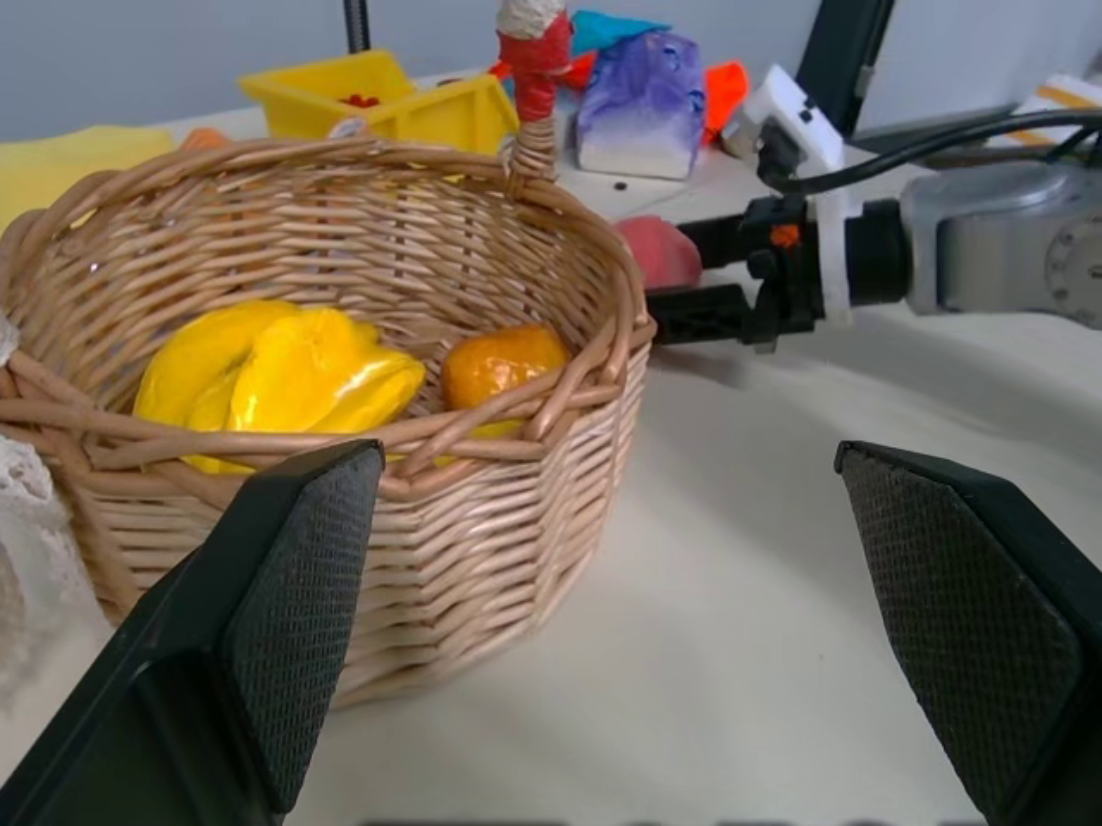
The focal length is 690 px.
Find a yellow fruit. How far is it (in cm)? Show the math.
Location: (484, 365)
Edges: (443, 385), (555, 334)
Size in pixels = sqrt((555 - 443)**2 + (385 - 334)**2) = 123 px
True size ~ 4.7 cm
Distance = focal length * true size / size in pixels = 690 * 4.7 / 123 = 26.4 cm
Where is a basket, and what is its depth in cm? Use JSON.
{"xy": [441, 245], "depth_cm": 29.7}
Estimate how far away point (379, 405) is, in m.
0.224
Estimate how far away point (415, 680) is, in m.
0.195
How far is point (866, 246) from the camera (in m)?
0.289
